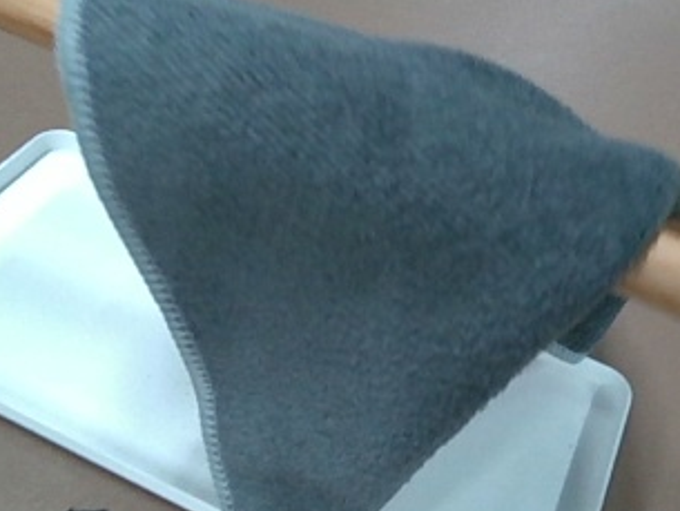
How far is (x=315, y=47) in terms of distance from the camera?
0.177 m

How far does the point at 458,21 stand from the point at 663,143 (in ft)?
0.413

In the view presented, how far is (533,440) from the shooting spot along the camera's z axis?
0.917ft

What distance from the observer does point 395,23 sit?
43.7 centimetres

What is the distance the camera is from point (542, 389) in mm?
293

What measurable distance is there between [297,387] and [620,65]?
316mm

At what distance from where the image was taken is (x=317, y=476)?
0.197 m

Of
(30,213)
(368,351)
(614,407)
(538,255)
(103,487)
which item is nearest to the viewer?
(538,255)

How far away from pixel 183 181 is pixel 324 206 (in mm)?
30

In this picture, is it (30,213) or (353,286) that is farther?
(30,213)

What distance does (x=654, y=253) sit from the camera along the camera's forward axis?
158 mm

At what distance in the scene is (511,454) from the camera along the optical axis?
0.904 feet

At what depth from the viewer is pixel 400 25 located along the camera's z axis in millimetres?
435

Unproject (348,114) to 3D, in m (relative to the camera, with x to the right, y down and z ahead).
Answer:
(0.002, -0.028, 0.171)

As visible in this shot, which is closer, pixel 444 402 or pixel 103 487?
pixel 444 402

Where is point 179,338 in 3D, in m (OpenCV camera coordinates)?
(-0.035, 0.018, 0.197)

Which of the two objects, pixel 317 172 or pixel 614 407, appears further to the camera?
pixel 614 407

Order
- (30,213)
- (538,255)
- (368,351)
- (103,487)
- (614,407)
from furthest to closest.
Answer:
1. (30,213)
2. (614,407)
3. (103,487)
4. (368,351)
5. (538,255)

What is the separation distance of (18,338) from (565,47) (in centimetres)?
29.8

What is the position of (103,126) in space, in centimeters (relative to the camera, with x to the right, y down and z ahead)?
(-4.8, -2.7, 18.0)

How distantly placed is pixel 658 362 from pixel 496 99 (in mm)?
171

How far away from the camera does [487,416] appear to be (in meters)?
0.284

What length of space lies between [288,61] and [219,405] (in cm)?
7.9
